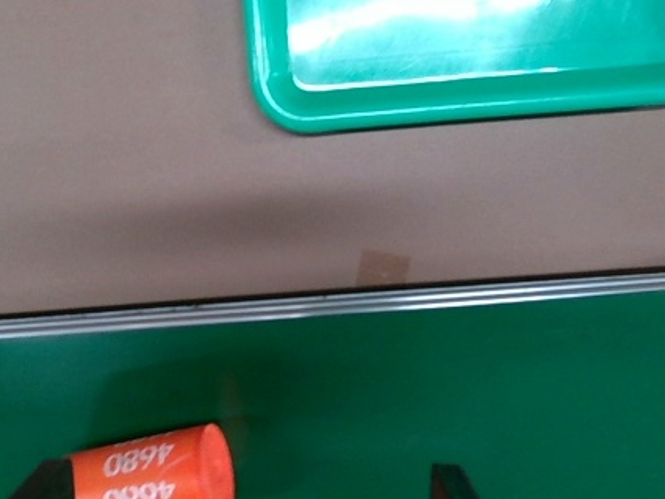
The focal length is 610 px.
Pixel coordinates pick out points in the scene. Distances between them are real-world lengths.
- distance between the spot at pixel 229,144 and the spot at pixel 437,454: 20.3 centimetres.
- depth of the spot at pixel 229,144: 34.6 centimetres.
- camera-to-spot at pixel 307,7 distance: 32.9 centimetres.
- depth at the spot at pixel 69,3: 32.8 centimetres.
